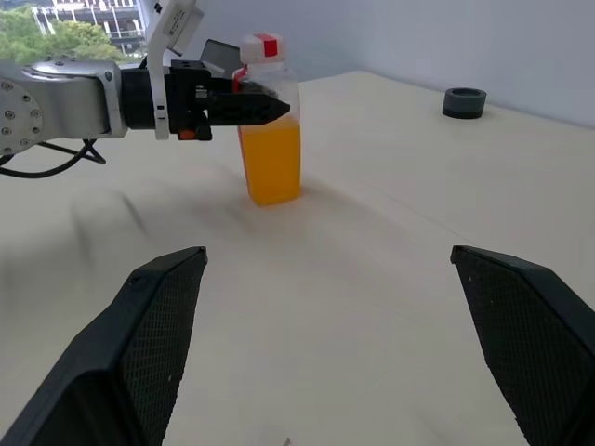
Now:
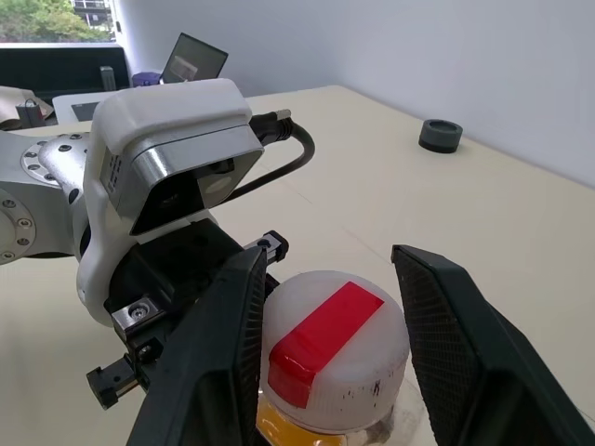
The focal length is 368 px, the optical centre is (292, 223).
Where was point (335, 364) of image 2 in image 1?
moved
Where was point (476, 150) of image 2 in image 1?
[504, 114]
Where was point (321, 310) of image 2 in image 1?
moved
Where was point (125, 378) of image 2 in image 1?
moved
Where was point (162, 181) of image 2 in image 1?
moved
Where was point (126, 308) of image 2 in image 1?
moved
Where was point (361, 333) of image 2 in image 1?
moved
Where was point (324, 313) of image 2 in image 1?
moved
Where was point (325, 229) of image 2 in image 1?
[355, 181]
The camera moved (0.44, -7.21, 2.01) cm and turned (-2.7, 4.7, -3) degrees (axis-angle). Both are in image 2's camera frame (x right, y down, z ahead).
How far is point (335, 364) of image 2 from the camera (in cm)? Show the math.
Match in image 1: it moved, so can't triangulate
Depth ≈ 8.4 cm
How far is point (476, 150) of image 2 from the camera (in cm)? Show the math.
Match in image 1: (504, 114)
Lens distortion: small
Without the rotation = (504, 114) rotated by (2.7, -4.7, 3) degrees = (474, 110)
Disparity in y = 110 - 150 = -40 px
Pixels from centre = 110 - 223 = -113 px
Depth = (focal length · move down - pixels from centre · move ahead) / disparity = (368 · (-7.21) - (-113) · 2.01) / (-40) = (-2653.28 - (-227.13)) / (-40) = -2426.15 / (-40) = 60.7 cm
